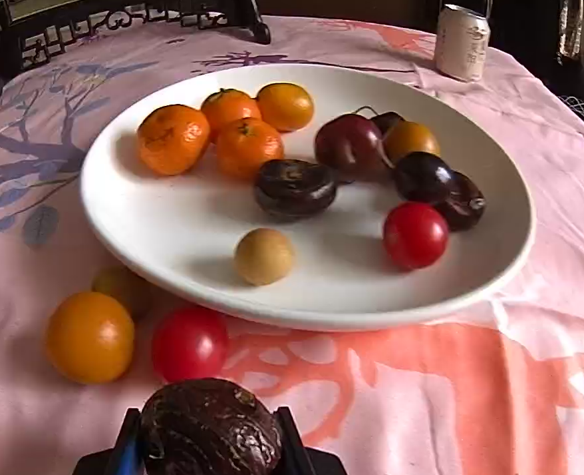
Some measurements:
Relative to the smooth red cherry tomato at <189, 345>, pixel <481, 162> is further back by 0.110 m.
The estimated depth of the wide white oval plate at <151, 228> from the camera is 0.197 m.
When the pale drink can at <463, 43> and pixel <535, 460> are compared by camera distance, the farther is the pale drink can at <463, 43>.
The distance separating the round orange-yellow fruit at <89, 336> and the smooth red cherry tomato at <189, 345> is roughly 0.036 m.
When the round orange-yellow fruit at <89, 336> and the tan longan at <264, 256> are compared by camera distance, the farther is the tan longan.
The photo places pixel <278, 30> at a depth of 0.562 m.
